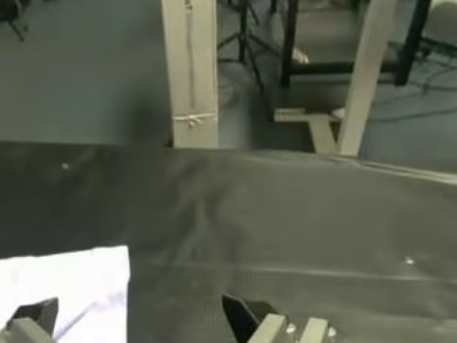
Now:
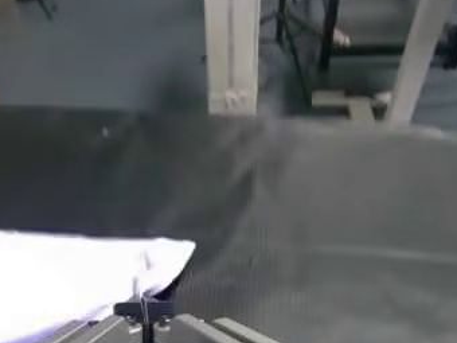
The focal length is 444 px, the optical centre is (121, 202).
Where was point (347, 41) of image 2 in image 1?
[306, 59]
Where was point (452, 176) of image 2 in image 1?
[364, 201]
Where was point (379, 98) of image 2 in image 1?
[336, 115]
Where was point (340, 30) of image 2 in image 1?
[299, 49]
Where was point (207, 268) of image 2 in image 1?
[152, 289]
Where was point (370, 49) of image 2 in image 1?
[327, 67]
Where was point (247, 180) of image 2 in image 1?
[191, 210]
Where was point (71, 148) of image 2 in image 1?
[35, 182]
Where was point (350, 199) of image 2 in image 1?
[278, 224]
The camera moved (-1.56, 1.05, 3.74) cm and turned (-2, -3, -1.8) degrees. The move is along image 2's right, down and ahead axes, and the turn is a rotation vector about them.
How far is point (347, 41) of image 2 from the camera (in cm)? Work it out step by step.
Same point in image 1: (306, 59)
Lens distortion: small
Without the rotation = (306, 59) rotated by (2, 3, 1.8) degrees = (341, 44)
Disparity in x = 341 - 347 = -6 px, too small to triangulate
Estimated depth ≈ 205.4 cm
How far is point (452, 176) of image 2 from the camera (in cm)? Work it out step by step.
Same point in image 1: (364, 201)
Lens distortion: too large to triangulate
Estimated depth ≈ 29.2 cm
